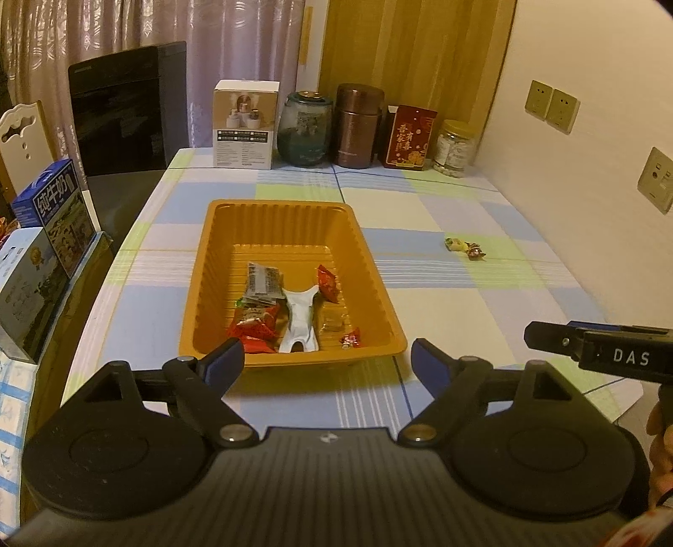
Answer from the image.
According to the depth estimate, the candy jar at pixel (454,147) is 73 cm from the camera.
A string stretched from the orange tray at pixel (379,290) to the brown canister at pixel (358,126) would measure 47 cm.
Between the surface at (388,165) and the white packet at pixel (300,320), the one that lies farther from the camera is the surface at (388,165).
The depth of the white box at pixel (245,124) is 59 cm.
